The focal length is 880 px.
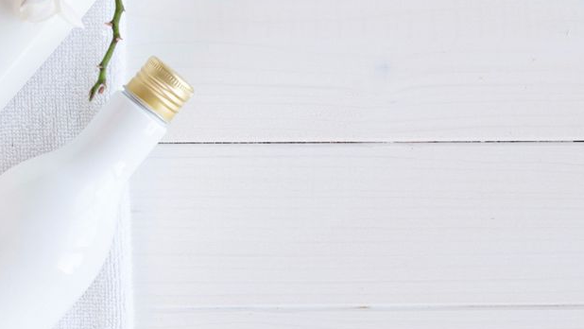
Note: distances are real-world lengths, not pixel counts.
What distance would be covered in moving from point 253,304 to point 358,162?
10 cm

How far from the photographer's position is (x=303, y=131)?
0.51 meters

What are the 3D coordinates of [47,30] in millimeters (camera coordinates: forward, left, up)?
(404, 114, 62)

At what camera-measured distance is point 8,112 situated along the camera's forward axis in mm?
446

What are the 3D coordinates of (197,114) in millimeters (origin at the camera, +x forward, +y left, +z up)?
(499, 54, 28)

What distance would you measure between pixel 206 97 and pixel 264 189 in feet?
0.20

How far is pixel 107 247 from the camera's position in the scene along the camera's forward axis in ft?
1.36

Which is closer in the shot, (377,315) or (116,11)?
(116,11)

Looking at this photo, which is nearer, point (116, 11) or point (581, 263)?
point (116, 11)

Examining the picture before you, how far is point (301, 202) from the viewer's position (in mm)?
507

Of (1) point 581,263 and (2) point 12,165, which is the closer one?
(2) point 12,165

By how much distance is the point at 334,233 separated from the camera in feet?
1.67

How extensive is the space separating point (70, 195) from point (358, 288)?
0.63 feet

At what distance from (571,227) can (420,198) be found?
0.09 m

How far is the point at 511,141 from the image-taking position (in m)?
0.52

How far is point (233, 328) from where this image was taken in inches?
19.9

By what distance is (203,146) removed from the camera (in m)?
0.50

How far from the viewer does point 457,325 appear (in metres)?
0.52

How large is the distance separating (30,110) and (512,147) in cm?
28

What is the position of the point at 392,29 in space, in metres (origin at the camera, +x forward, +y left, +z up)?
(0.51, -0.06, 0.08)

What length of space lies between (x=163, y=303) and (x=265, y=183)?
0.09 meters
